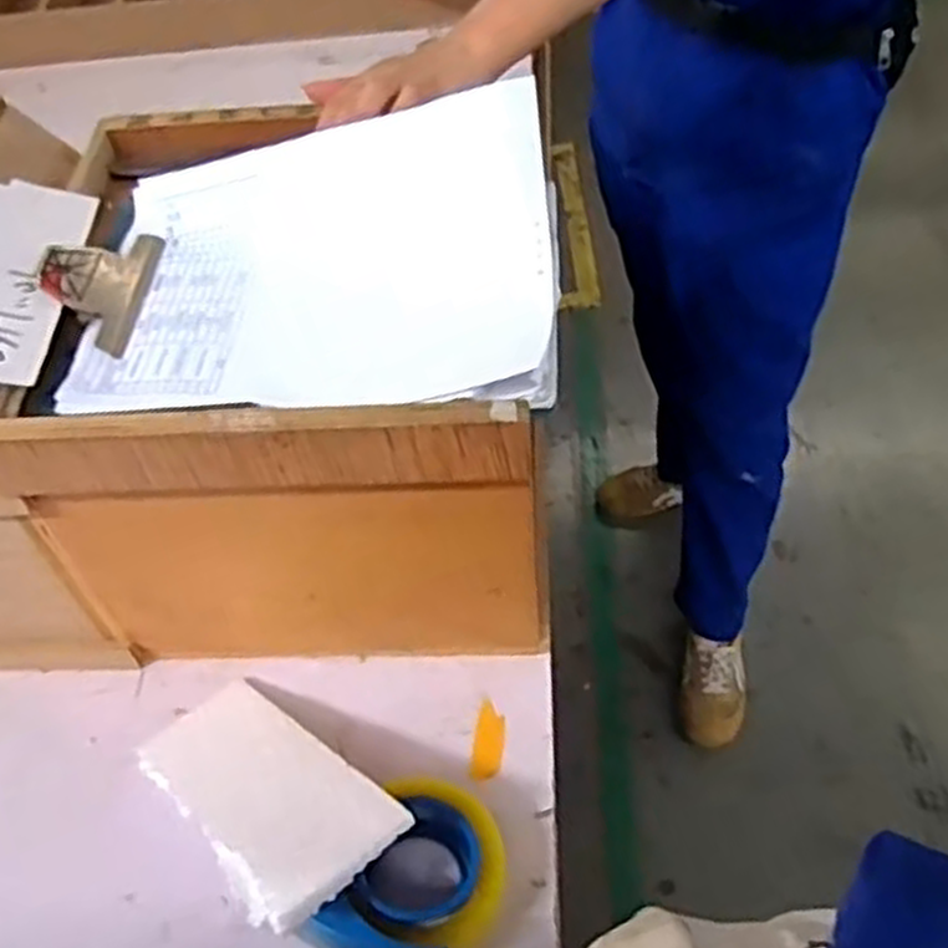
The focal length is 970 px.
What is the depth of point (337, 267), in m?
0.586
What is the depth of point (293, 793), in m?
0.640
